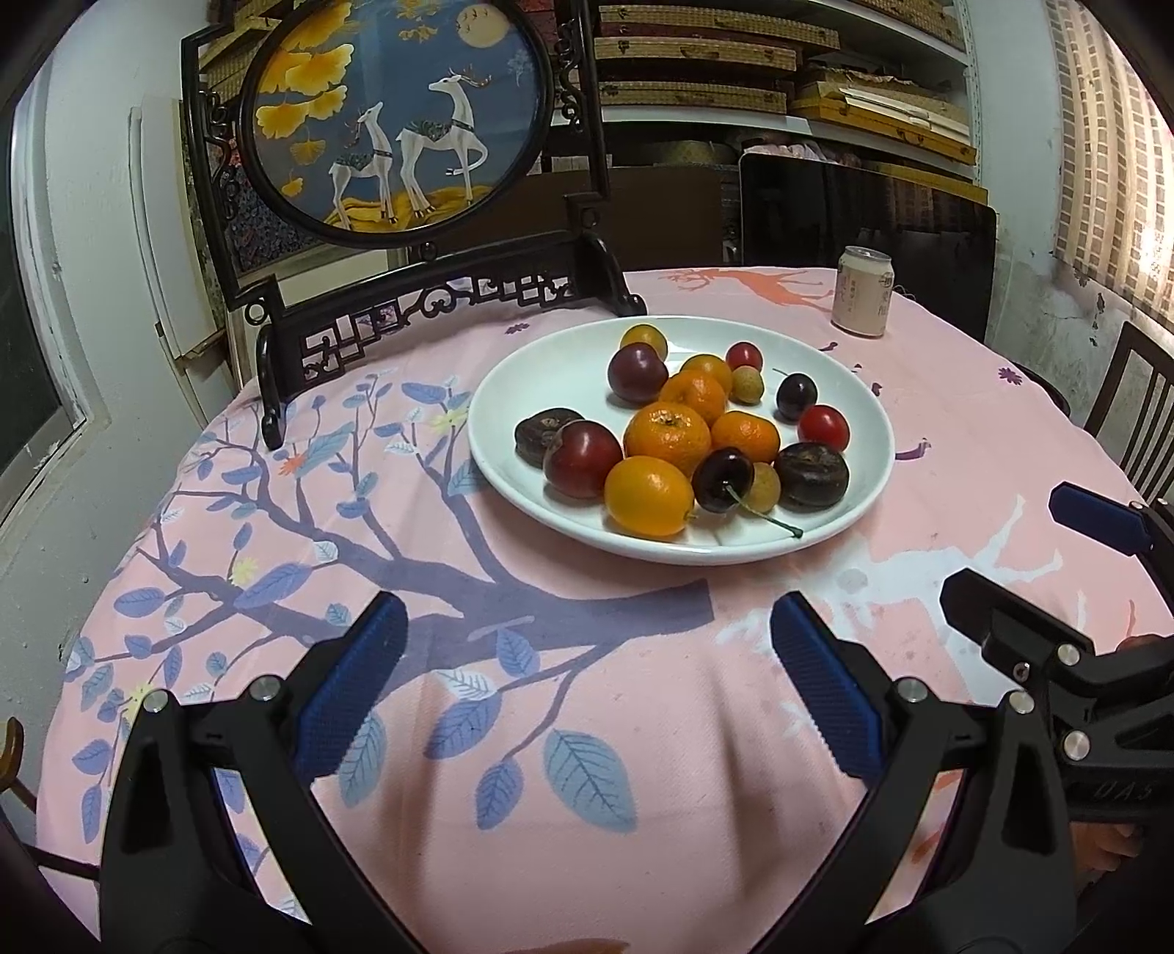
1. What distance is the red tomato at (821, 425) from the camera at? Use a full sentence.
In this image, the depth of the red tomato at (821, 425) is roughly 23.3 centimeters.
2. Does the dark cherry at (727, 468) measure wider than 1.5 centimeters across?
Yes
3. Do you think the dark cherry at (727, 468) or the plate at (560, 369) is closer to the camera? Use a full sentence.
Looking at the dark cherry at (727, 468) and the plate at (560, 369), what sits nearer the lens is the dark cherry.
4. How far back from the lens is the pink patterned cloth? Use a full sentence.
Seen from the camera, the pink patterned cloth lies at a depth of 13.7 centimeters.
